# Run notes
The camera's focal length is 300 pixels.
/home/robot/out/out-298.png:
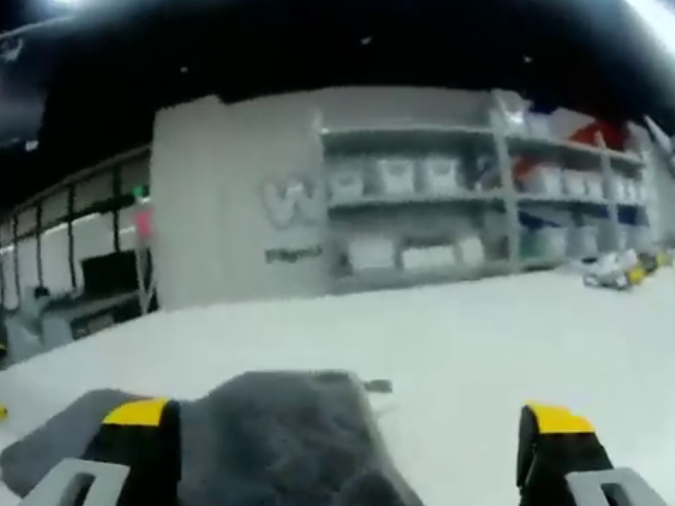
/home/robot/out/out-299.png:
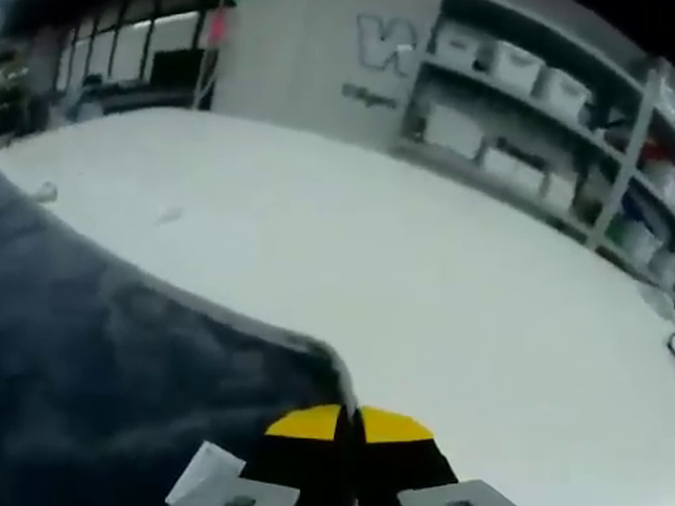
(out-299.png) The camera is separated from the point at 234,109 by 2.37 meters.
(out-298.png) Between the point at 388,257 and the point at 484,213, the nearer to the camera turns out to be the point at 388,257.
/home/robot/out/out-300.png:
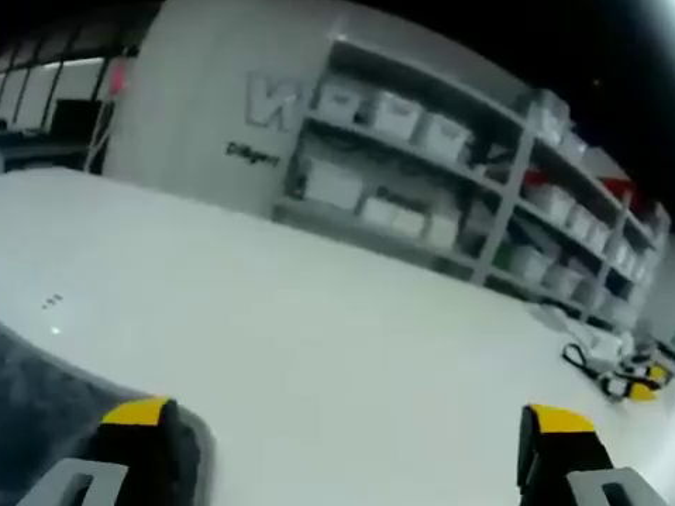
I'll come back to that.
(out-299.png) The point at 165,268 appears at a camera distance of 0.17 meters.
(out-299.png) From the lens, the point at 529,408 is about 0.13 meters away.
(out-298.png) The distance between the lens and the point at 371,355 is 0.42 meters.
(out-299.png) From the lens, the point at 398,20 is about 1.78 meters away.
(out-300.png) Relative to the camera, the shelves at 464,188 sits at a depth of 2.44 meters.
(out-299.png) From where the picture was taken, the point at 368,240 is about 0.27 meters away.
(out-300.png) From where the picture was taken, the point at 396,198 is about 2.43 meters away.
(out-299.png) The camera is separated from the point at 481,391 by 0.14 meters.
